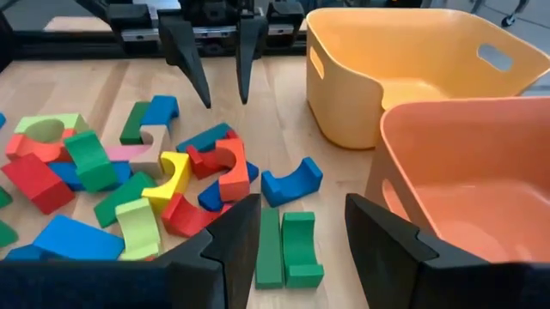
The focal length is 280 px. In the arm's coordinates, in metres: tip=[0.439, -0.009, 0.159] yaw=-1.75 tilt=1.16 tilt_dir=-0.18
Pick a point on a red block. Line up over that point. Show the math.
Red block: at (39, 183)
Where the gripper would land: below the image
Error right in the image ≈ -0.239 m
Error up in the image ≈ 0.105 m
Image right, in the arm's axes = (cos(yaw), sin(yaw)) = (cos(-1.75), sin(-1.75)) = (-0.178, -0.984)
Image up, in the arm's axes = (-sin(yaw), cos(yaw)) = (0.984, -0.178)
Move = error right × image right + error up × image up = -0.239 × (-0.178, -0.984) + 0.105 × (0.984, -0.178) = (0.146, 0.216) m
Target = tip + move = (0.439, -0.009) + (0.146, 0.216) = (0.585, 0.207) m
Distance to move = √(0.146² + 0.216²) = 0.261 m
Lined up already (within 0.02 m)? 0.261 ≥ 0.02, so no
